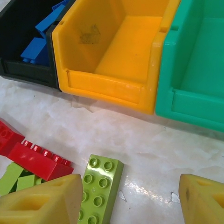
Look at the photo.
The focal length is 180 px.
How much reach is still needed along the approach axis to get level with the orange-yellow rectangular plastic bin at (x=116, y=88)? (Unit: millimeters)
roughly 113 mm
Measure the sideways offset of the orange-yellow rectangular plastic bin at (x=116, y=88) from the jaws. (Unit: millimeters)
left by 14 mm
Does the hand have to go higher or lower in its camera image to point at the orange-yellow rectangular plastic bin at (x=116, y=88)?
up
